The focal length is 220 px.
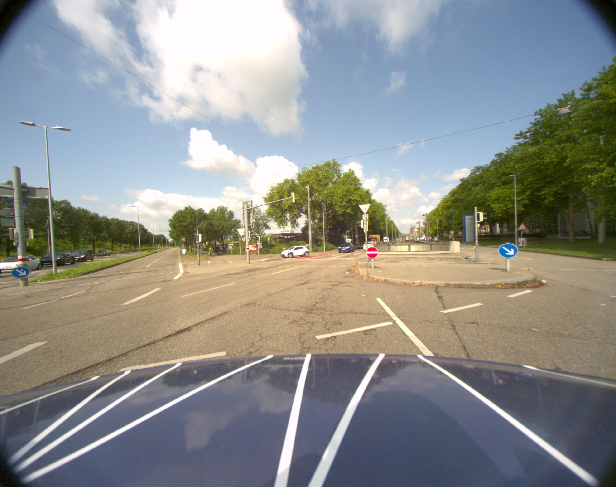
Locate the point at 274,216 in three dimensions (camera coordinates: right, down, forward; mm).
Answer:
(-6814, -5767, 42013)

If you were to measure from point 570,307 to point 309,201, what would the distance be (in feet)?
111

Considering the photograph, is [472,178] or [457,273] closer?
[457,273]

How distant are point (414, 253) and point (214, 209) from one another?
38.2m

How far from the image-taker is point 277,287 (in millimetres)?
9070

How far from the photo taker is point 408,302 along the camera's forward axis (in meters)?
6.63

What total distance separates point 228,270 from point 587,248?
33.1 metres

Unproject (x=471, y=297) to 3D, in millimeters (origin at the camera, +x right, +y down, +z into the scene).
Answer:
(4899, 1538, 6518)

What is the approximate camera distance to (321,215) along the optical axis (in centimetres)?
4377

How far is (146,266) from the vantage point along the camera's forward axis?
2284cm

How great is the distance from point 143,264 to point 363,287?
26.5 metres

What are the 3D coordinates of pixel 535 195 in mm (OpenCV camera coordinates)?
(26766, -6003, 25594)

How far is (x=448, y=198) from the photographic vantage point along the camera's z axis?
258ft

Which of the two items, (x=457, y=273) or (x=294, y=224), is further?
(x=294, y=224)

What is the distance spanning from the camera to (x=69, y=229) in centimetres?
4747

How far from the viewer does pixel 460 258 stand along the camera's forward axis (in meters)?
16.4

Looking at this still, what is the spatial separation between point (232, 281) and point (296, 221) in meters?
27.3

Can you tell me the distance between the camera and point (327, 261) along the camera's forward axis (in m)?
18.6

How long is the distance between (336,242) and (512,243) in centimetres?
2833

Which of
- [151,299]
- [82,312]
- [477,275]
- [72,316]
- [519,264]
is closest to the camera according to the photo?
[72,316]

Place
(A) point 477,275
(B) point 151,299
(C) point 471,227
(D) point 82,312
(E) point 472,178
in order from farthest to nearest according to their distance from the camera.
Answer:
(E) point 472,178
(C) point 471,227
(A) point 477,275
(B) point 151,299
(D) point 82,312

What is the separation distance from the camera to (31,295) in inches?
378

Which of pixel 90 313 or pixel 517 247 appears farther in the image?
pixel 517 247
